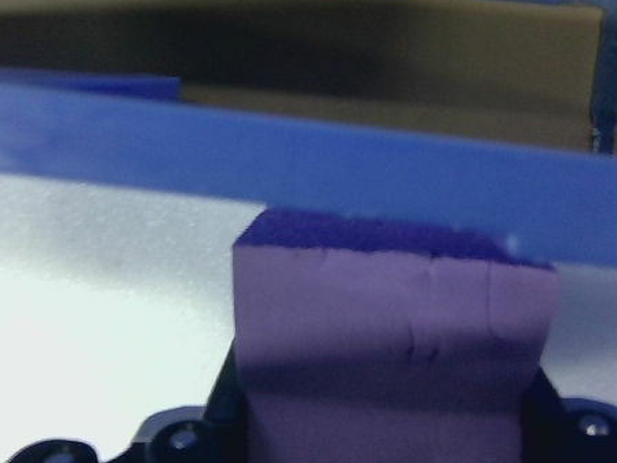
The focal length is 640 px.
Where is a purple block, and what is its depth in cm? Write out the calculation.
Location: (389, 352)
Edge pixels: (236, 339), (544, 339)
Span in the image = 544 - 236 = 308 px
Real span ~ 5.9 cm
Depth = focal length * real span / span in the image = 640 * 5.9 / 308 = 12.3 cm
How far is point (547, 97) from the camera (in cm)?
21.7
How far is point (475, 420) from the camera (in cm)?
12.6
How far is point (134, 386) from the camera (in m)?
0.192
